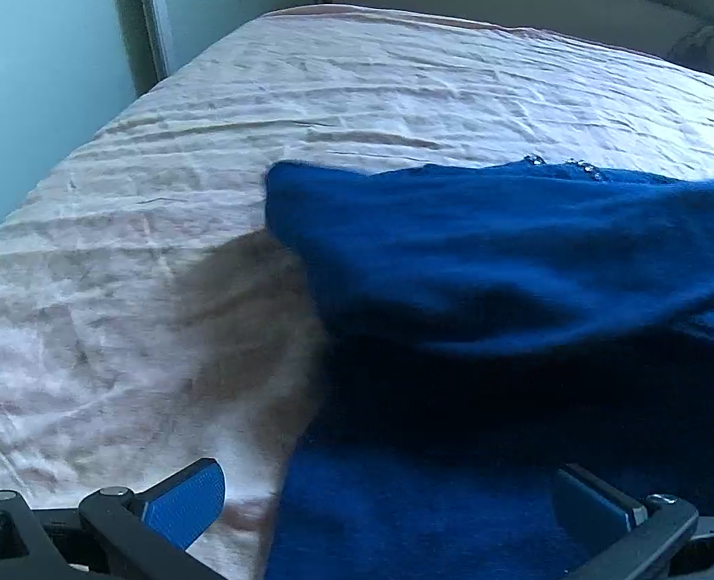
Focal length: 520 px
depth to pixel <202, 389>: 213 millimetres.
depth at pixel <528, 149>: 362 millimetres.
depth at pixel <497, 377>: 203 millimetres.
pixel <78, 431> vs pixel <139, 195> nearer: Pixel <78, 431>.
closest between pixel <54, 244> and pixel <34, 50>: Pixel <54, 244>.
